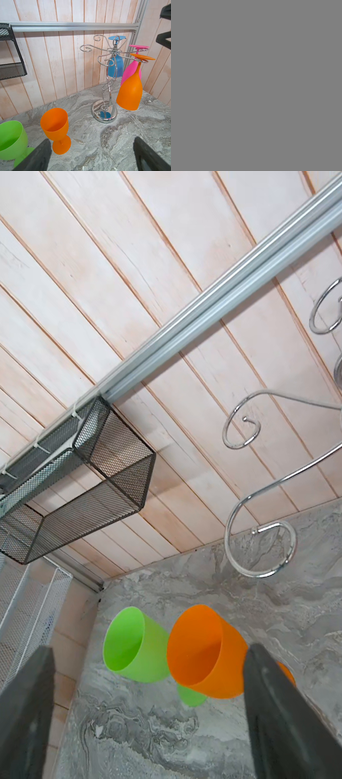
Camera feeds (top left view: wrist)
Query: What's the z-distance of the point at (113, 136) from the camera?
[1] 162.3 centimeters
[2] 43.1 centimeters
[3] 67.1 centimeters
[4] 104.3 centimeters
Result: 2
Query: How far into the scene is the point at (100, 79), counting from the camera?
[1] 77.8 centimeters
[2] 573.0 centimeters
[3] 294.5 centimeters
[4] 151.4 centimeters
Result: 1
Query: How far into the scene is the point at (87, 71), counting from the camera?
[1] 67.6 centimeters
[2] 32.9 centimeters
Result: 1
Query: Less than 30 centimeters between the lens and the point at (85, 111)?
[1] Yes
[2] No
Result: 2
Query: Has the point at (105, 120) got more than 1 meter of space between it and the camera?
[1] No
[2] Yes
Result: 1
